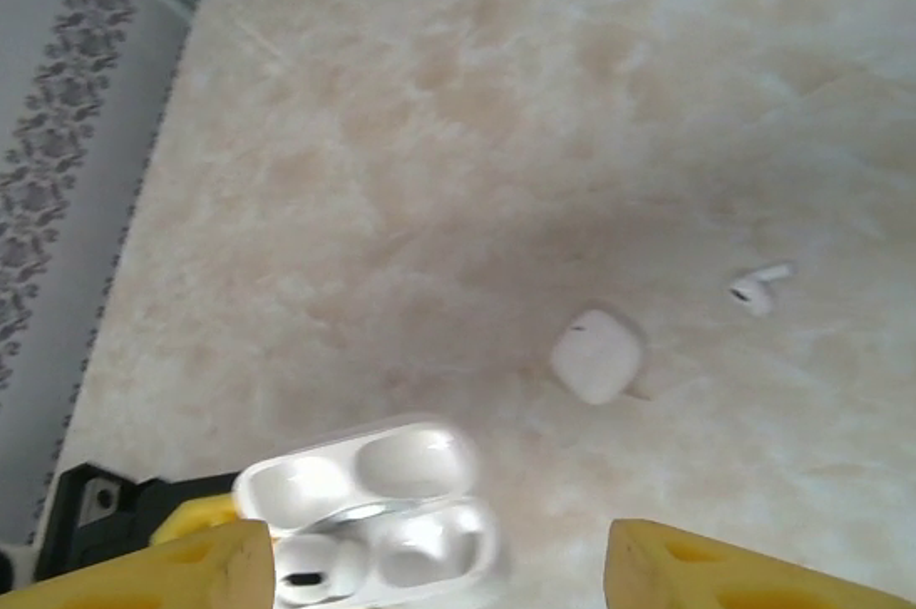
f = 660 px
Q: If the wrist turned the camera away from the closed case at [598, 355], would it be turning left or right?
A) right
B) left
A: B
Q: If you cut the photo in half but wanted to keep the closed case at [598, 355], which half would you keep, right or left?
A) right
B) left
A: A
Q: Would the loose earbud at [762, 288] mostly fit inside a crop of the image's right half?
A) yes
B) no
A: A
